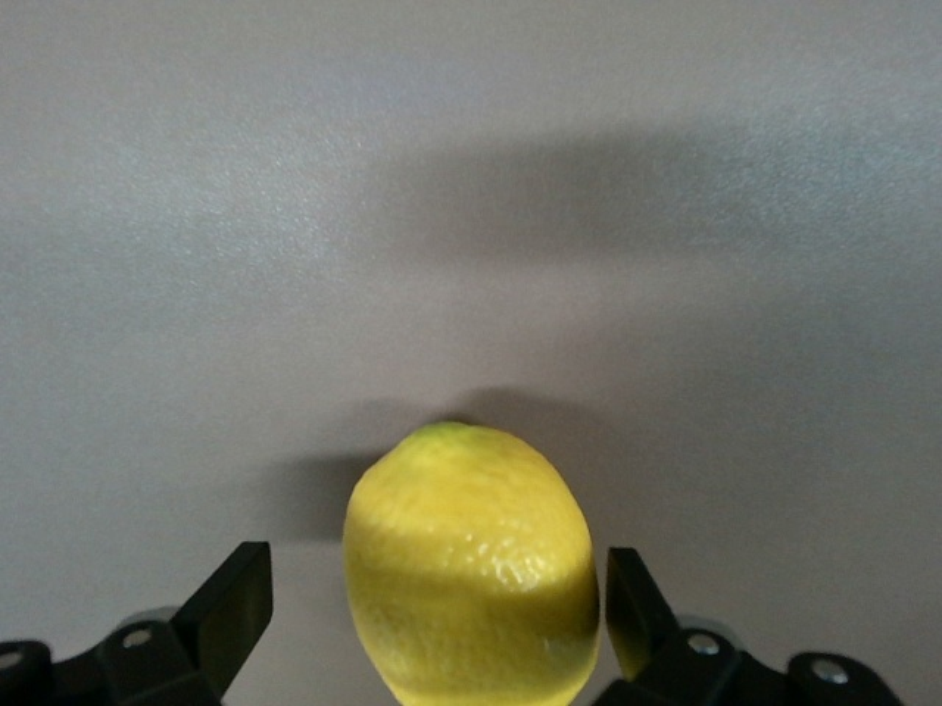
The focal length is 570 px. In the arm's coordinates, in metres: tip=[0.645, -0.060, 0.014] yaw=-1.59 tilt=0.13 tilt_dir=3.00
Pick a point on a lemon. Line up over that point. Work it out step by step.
Lemon: pixel (471, 565)
Where the gripper would land: (439, 574)
Error right in the image ≈ 0.011 m
Error up in the image ≈ 0.025 m
Image right, in the arm's axes = (cos(yaw), sin(yaw)) = (cos(-1.59), sin(-1.59)) = (-0.019, -1.000)
Image up, in the arm's axes = (-sin(yaw), cos(yaw)) = (1.000, -0.019)
Move = error right × image right + error up × image up = 0.011 × (-0.019, -1.000) + 0.025 × (1.000, -0.019) = (0.025, -0.011) m
New position = tip + move = (0.645, -0.060) + (0.025, -0.011) = (0.670, -0.071) m
Length of the move = √(0.025² + (-0.011)²) = 0.027 m
Lined up before the move (within 0.02 m)? 0.027 ≥ 0.02, so no
